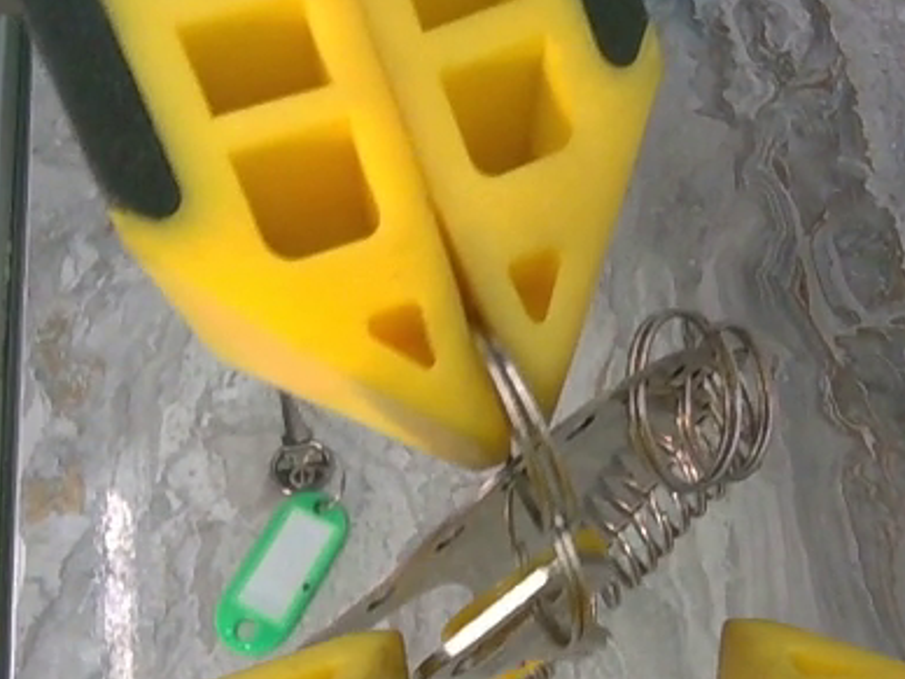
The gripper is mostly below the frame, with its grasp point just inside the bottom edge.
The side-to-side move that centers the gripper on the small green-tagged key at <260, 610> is 0.083 m to the left.
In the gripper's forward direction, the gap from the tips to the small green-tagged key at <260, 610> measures 0.126 m.
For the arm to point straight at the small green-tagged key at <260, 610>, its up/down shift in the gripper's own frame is 0.108 m down.
